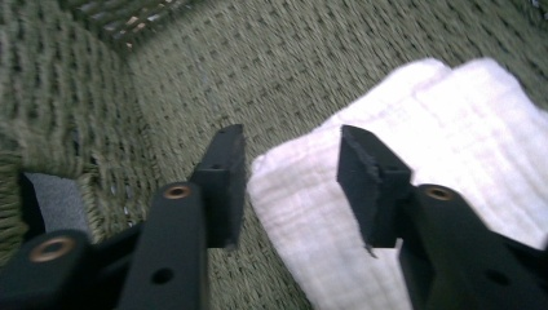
Please tell me the depth of the cloth located at (453, 129) as seen from the camera.
Options: 13.3 cm | 6.6 cm
13.3 cm
Tell me how far into the scene the surface at (237, 181) sits, measured from the camera.
Options: 41.1 cm | 8.9 cm | 19.1 cm | 88.6 cm
8.9 cm
Has the surface at (89, 134) got more than 9 cm of space between it and the camera?
Options: No | Yes
Yes
Out of the surface at (150, 189) and the surface at (494, 89), which is closer in?
Options: the surface at (150, 189) | the surface at (494, 89)
the surface at (494, 89)
